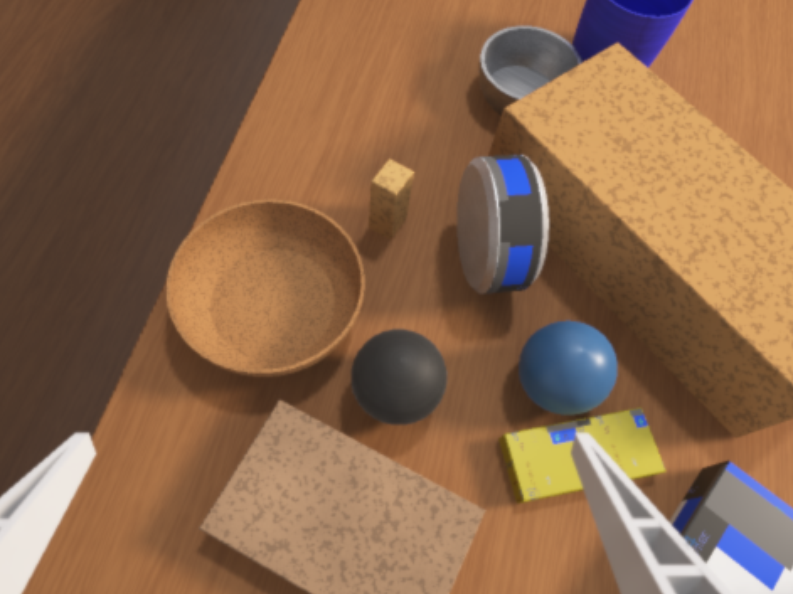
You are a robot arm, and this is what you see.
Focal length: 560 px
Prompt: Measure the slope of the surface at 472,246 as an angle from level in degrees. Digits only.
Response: 90

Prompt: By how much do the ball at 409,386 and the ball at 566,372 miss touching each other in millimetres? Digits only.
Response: 46

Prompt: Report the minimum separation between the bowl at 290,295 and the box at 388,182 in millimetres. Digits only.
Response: 30

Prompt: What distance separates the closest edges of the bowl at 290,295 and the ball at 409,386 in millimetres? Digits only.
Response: 12

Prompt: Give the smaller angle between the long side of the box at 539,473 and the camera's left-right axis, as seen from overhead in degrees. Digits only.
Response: 12

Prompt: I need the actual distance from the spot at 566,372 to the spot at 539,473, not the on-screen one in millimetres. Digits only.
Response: 63

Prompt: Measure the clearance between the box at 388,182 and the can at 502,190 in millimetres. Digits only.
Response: 33

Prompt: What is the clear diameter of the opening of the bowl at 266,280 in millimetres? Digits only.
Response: 115

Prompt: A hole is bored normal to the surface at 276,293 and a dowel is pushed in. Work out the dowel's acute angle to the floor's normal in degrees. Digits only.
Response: 0

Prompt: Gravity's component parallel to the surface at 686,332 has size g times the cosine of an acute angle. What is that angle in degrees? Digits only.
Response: 0

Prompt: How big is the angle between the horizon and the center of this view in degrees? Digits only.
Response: 63

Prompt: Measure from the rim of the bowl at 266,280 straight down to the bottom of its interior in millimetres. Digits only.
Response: 30

